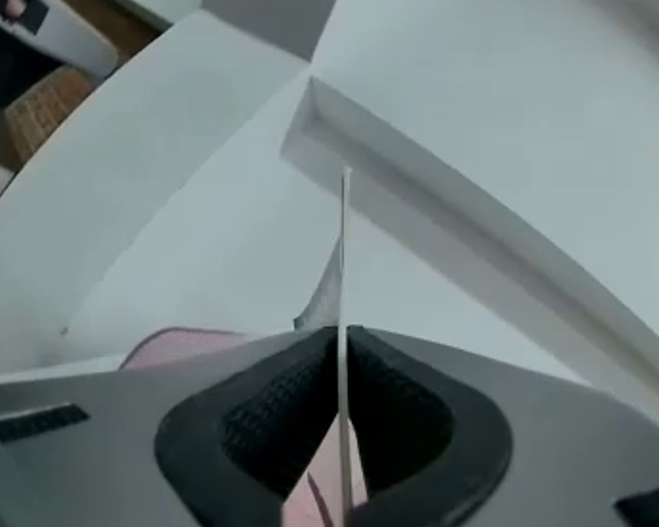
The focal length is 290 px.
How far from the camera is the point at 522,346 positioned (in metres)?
0.65

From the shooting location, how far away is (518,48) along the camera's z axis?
582 millimetres

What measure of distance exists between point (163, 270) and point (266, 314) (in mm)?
253

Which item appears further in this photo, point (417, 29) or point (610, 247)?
point (417, 29)

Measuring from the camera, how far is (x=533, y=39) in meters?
0.59

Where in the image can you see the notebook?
(342,256)

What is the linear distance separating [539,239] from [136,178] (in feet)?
2.73

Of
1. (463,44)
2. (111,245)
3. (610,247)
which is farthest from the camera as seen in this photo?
(463,44)

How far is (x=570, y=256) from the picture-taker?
51.2 cm

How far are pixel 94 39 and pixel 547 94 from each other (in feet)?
3.01

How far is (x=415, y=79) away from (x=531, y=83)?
35.3 centimetres

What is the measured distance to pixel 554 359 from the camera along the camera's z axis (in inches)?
25.44

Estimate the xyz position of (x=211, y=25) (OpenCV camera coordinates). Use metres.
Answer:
(-0.313, -0.574, 0.536)

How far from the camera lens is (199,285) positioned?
0.65 meters

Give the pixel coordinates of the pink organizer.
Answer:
(188, 354)

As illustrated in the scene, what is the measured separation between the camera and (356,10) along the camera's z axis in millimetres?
484

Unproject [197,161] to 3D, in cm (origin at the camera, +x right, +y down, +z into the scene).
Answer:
(-24.9, -18.0, 48.8)

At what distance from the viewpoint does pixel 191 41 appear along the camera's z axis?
0.53 metres

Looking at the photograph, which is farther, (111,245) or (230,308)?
(230,308)
